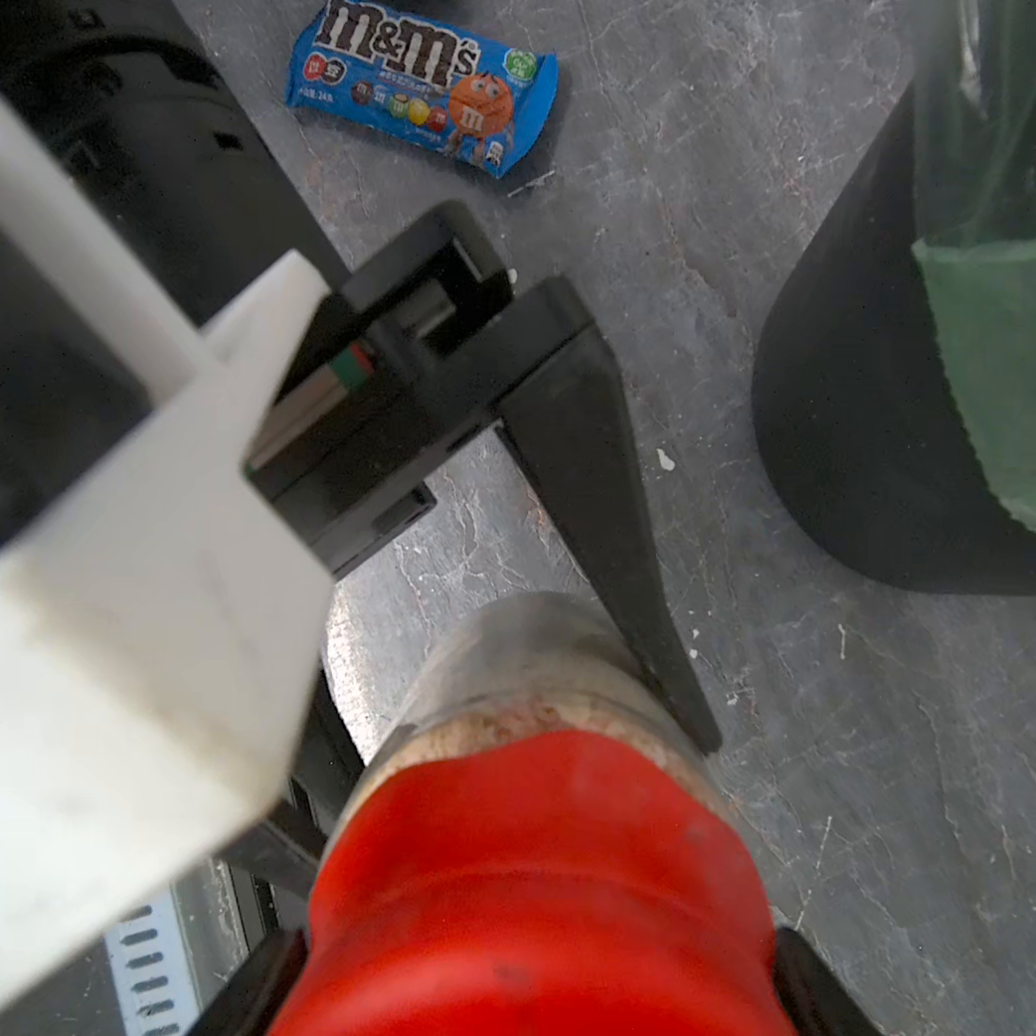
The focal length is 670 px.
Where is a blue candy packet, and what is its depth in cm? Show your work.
Pixel: (421, 90)
Opposite edges: (296, 43), (543, 123)
Apparent span = √((543 - 296)² + (123 - 43)²) = 260 px
True span ≈ 12.9 cm
Distance = focal length × true span / apparent span = 670 × 12.9 / 260 = 33.2 cm
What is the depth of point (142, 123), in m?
0.108
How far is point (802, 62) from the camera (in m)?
0.328
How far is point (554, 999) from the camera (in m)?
0.061
